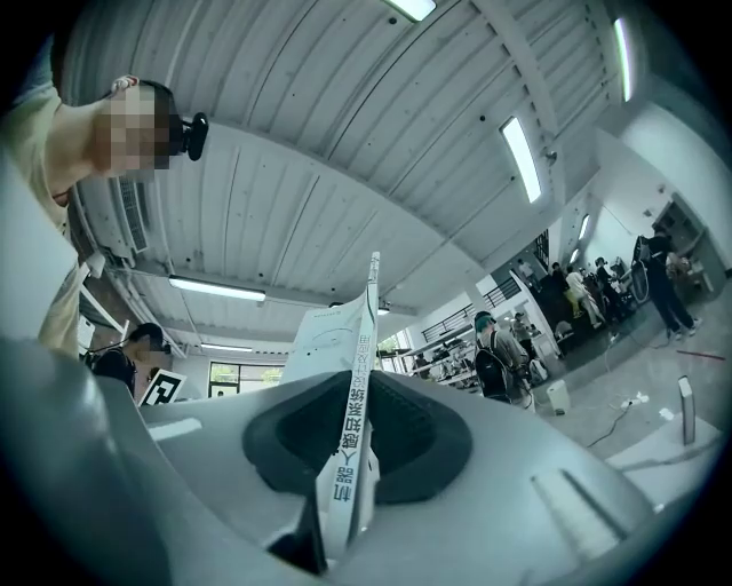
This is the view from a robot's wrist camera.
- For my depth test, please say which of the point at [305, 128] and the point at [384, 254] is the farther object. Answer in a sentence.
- That would be the point at [384, 254].
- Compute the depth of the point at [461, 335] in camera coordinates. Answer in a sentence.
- The camera is 3.18 m from the point at [461, 335].
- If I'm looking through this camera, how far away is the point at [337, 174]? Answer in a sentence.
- Its depth is about 1.26 m.
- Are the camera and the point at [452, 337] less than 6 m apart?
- Yep
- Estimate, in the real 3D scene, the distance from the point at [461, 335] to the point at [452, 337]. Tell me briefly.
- About 0.19 m apart.
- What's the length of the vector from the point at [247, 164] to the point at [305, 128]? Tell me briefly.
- About 0.59 m apart.
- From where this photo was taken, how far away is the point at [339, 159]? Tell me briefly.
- About 1.33 m from the camera.
